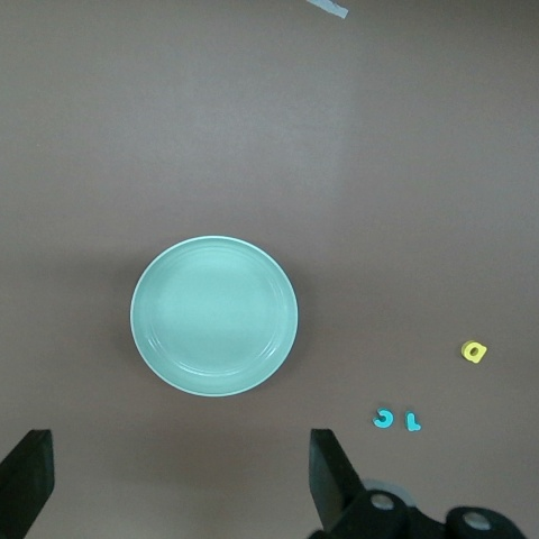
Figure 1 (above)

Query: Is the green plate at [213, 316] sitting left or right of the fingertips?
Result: Right.
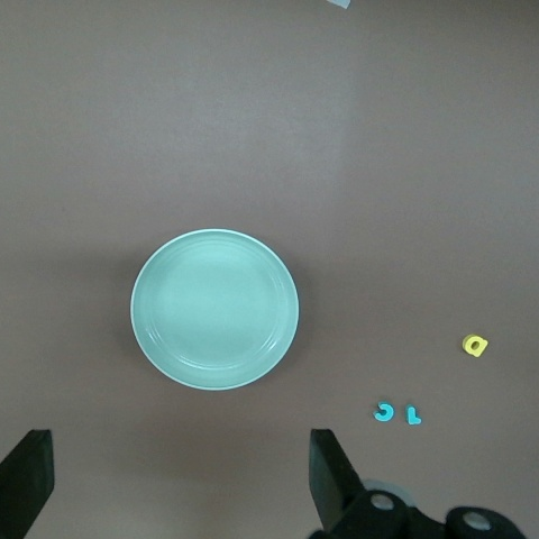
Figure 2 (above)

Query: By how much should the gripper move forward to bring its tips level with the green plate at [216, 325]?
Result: About 14.7 inches.
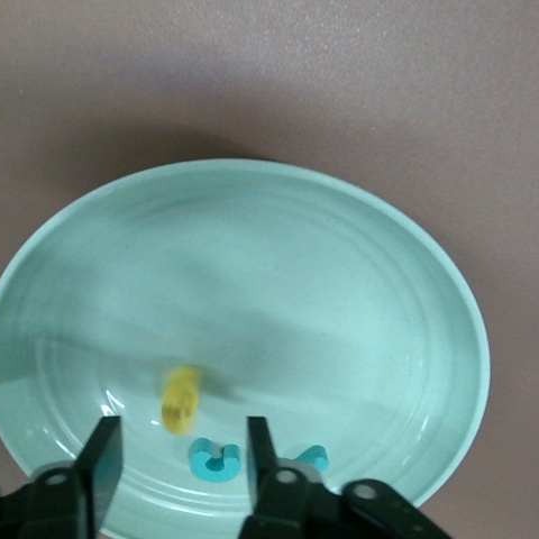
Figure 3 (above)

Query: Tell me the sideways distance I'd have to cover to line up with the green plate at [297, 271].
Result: Right 1.7 inches.
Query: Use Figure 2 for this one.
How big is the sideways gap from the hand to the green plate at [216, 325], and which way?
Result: Right 0.7 inches.
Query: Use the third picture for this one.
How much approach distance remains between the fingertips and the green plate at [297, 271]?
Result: About 0.4 inches.
